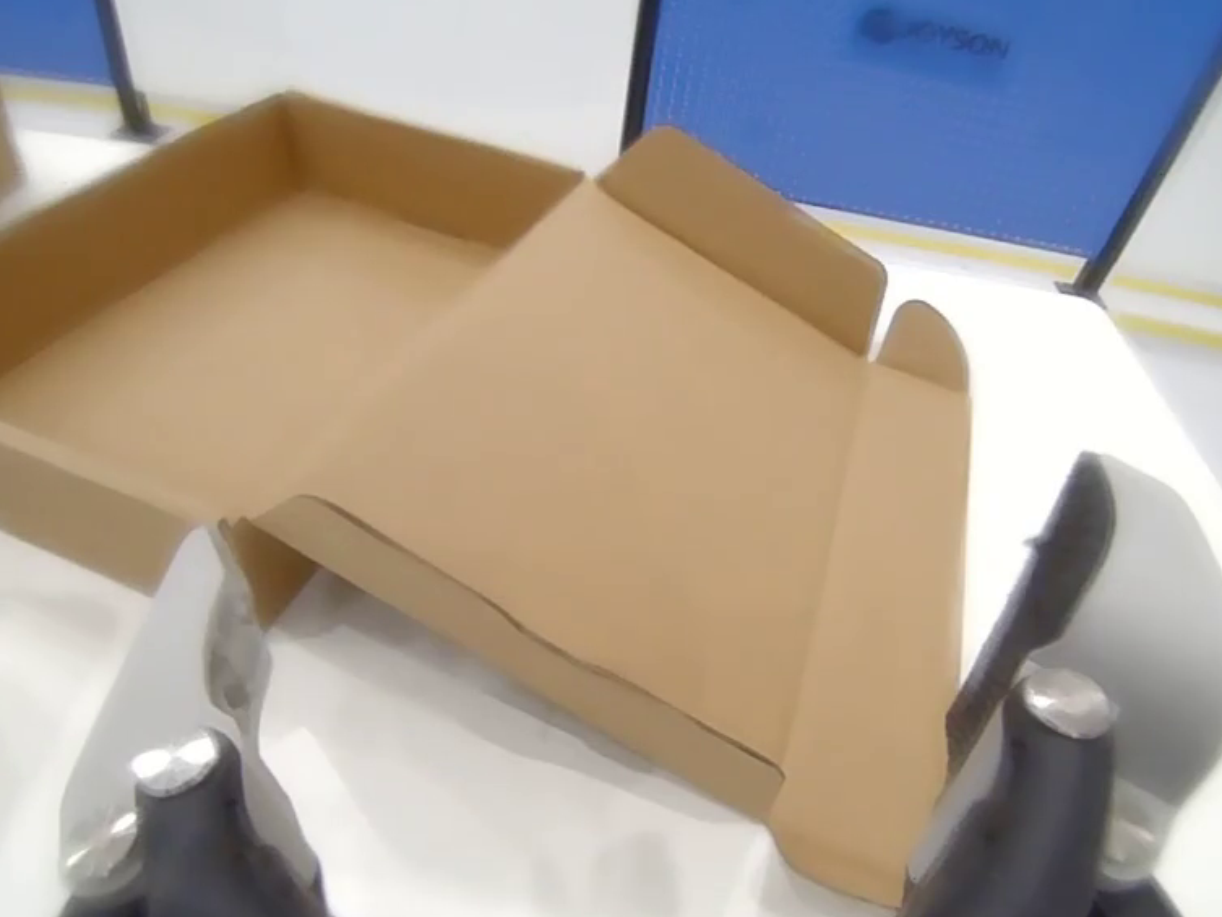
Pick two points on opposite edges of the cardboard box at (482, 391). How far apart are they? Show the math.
Real span ≈ 48.2 cm
Edge pixels: (53, 206), (960, 598)
Span in the image = √((960 - 53)² + (598 - 206)²) = 988 px
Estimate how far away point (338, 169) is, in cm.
51.5
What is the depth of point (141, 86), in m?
2.24
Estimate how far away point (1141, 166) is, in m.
2.23
